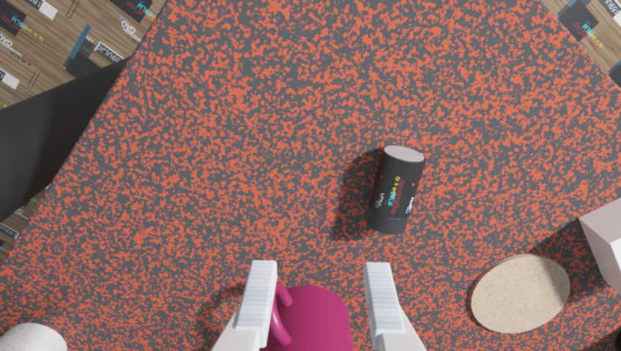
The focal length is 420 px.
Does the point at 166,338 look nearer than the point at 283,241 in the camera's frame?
No

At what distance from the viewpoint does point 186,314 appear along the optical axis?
389 mm

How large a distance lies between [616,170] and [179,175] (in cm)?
35.0

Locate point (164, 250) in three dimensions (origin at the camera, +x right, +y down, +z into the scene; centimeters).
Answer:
(-12.6, 6.5, 35.9)

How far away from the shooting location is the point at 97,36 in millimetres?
1153

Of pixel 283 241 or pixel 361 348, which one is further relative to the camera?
pixel 361 348

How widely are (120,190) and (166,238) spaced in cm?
5.5

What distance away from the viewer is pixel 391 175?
30.0 cm

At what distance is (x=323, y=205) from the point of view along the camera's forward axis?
34.3 centimetres

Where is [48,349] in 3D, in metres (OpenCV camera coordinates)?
(-0.237, 0.158, 0.378)

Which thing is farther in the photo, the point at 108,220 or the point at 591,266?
the point at 591,266

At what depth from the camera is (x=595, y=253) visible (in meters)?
0.359

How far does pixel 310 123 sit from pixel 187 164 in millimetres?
102

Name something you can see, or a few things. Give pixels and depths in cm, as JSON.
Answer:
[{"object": "coaster", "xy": [519, 293], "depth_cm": 38.0}, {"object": "battery", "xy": [394, 189], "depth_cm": 30.2}, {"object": "mug", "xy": [307, 320], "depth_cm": 33.7}]

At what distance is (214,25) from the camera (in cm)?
28.4

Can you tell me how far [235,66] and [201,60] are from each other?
0.078 feet

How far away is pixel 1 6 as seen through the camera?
3.669ft

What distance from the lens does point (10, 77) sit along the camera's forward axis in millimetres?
1197
